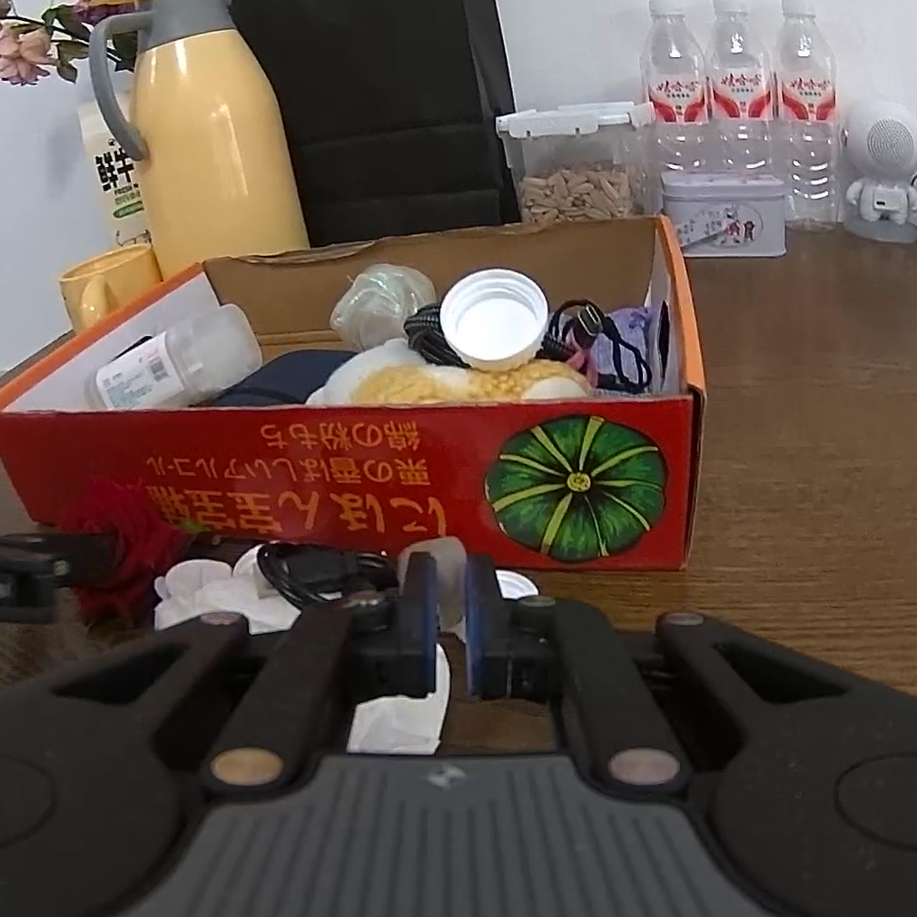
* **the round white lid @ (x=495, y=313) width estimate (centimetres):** 4
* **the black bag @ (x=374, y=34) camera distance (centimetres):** 53
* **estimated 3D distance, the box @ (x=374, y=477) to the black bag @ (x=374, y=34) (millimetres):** 470
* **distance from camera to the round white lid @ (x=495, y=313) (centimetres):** 26
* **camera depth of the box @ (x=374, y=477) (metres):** 0.23
